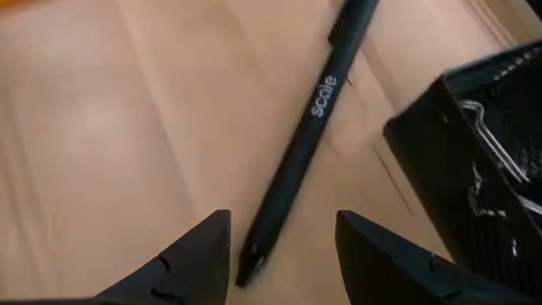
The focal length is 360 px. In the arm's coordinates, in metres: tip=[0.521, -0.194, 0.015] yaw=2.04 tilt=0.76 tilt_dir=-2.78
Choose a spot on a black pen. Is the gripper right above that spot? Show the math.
Black pen: at (348, 32)
Spot straight below the gripper: (282, 230)
Offset right in the image ≈ 0.029 m
Offset up in the image ≈ 0.081 m
Image right, in the arm's axes = (cos(yaw), sin(yaw)) = (cos(2.04), sin(2.04)) = (-0.452, 0.892)
Image up, in the arm's axes = (-sin(yaw), cos(yaw)) = (-0.892, -0.452)
Move = offset right × image right + offset up × image up = 0.029 × (-0.452, 0.892) + 0.081 × (-0.892, -0.452) = (-0.085, -0.011) m
Goal = tip + move = (0.521, -0.194) + (-0.085, -0.011) = (0.436, -0.205) m
Length of the move = √((-0.085)² + (-0.011)²) = 0.086 m
Lined up (within 0.02 m)? 0.086 ≥ 0.02, so no
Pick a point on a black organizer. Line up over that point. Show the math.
Black organizer: at (535, 87)
Spot straight below the gripper: (282, 230)
Offset right in the image ≈ 0.091 m
Offset up in the image ≈ 0.049 m
Image right, in the arm's axes = (cos(yaw), sin(yaw)) = (cos(2.04), sin(2.04)) = (-0.452, 0.892)
Image up, in the arm's axes = (-sin(yaw), cos(yaw)) = (-0.892, -0.452)
Move = offset right × image right + offset up × image up = 0.091 × (-0.452, 0.892) + 0.049 × (-0.892, -0.452) = (-0.085, 0.059) m
Goal = tip + move = (0.521, -0.194) + (-0.085, 0.059) = (0.436, -0.135) m
Length of the move = √((-0.085)² + 0.059²) = 0.103 m
Lined up before the move (within 0.02 m)? 0.103 ≥ 0.02, so no
